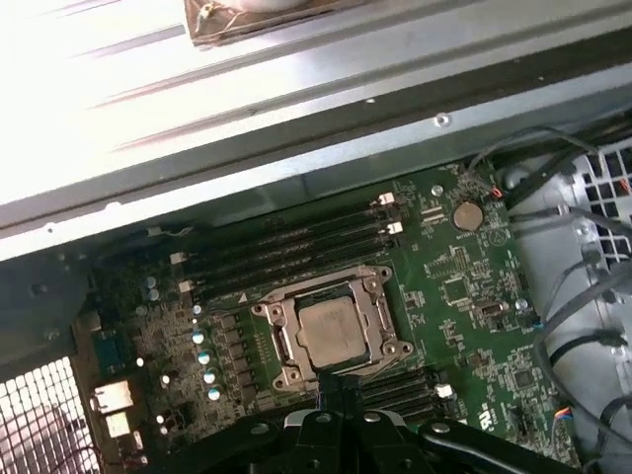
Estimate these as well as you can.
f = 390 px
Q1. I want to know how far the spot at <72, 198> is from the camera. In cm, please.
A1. About 13.1 centimeters

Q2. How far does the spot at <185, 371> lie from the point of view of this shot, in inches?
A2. About 11.0 inches

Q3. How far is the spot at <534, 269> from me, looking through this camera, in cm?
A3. About 29.1 centimeters

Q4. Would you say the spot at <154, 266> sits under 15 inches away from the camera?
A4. Yes

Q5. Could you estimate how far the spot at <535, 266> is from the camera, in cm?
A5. About 29.2 centimeters

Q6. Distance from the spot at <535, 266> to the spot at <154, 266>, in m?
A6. About 0.281 meters

